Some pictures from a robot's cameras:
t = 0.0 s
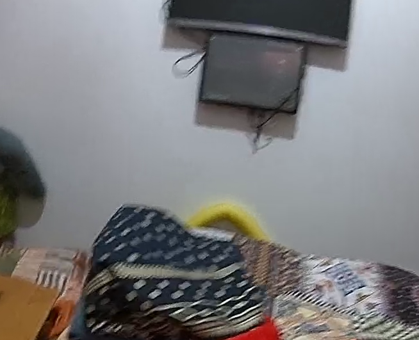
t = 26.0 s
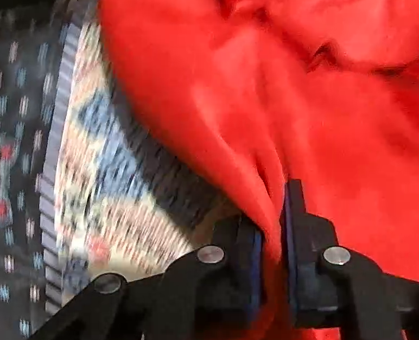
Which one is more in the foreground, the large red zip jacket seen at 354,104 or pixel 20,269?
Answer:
Pixel 20,269 is closer.
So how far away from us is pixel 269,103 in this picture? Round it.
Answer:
About 0.2 m.
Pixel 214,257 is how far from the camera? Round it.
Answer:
Close to 0.1 m.
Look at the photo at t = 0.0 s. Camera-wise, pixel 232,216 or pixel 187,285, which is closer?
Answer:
Closer: pixel 187,285
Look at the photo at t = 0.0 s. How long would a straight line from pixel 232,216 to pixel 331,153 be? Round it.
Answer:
They're about 0.5 m apart.
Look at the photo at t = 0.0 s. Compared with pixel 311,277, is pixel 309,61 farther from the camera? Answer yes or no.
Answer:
yes
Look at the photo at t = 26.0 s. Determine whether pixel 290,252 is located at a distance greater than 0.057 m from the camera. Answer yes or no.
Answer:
yes
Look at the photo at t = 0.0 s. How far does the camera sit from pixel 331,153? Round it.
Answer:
Its depth is about 1.6 m.
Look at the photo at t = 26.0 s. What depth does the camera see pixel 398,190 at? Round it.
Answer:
It's 0.2 m away.
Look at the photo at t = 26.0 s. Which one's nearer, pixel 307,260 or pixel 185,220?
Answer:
It's pixel 307,260.
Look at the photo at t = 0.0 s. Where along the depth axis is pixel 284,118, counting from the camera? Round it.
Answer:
Around 1.6 m.
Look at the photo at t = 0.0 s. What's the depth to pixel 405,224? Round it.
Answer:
About 1.6 m from the camera.
